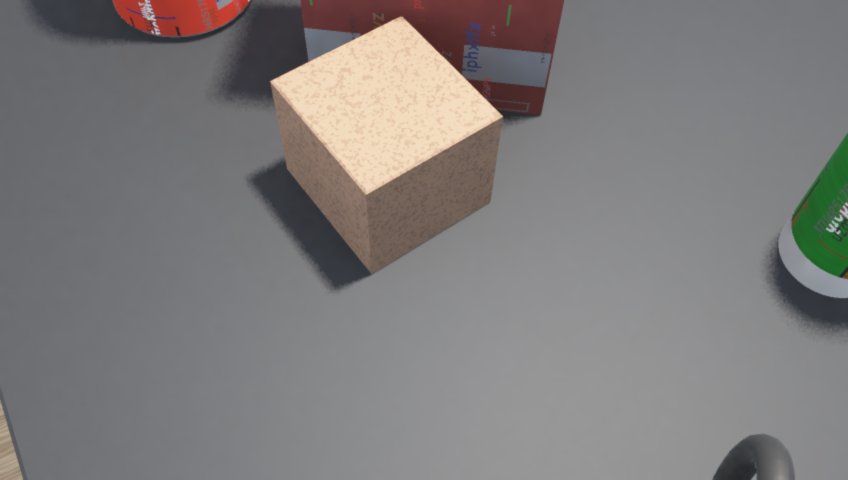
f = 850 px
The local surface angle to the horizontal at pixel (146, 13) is 90°.
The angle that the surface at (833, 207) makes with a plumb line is 0°.
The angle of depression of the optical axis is 58°.
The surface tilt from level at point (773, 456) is 36°.
